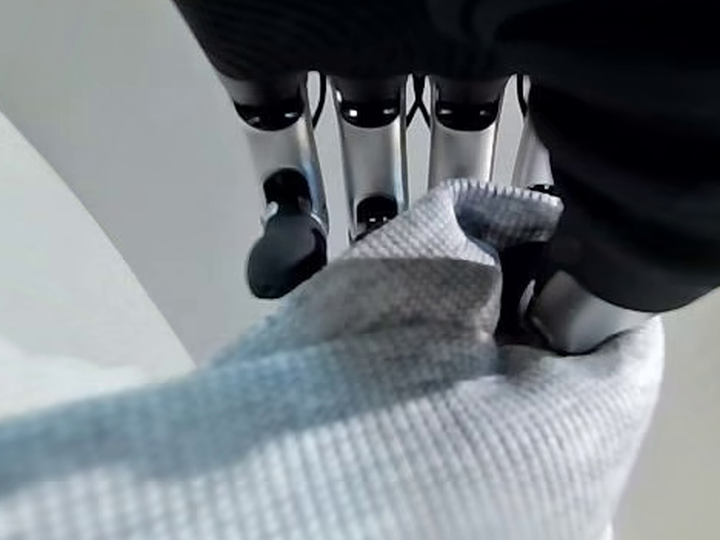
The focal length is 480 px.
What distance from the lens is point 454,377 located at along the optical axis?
3.08 inches

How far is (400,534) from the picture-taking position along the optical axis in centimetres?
6.7

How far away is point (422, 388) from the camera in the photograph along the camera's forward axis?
77 mm

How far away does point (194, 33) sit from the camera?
0.080m

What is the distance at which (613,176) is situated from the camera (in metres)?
0.058

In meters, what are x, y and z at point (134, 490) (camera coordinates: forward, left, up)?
(0.068, 0.030, -0.030)

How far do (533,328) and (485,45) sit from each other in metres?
0.053

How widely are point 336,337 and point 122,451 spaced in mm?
34

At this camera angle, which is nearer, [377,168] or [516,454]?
[516,454]

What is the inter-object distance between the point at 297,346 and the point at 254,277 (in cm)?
4.2

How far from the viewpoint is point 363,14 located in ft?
0.222

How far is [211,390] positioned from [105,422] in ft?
0.048

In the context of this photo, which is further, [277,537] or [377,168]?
[377,168]

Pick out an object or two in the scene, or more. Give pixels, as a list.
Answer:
- cloth (362,476)

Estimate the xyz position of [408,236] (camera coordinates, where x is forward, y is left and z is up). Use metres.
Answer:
(0.085, -0.009, 0.006)

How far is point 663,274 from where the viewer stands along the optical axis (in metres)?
0.063

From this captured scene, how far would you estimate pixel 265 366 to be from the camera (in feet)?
0.253
